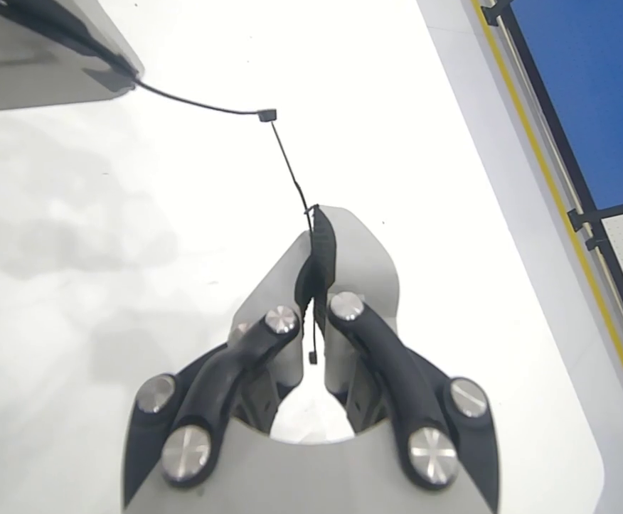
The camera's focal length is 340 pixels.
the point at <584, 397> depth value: 167 cm.
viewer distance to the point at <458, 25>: 191 cm.
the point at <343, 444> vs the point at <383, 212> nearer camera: The point at <343, 444>.
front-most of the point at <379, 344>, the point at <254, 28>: The point at <379, 344>.
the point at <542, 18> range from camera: 205 cm.
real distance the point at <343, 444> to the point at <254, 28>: 35 cm.
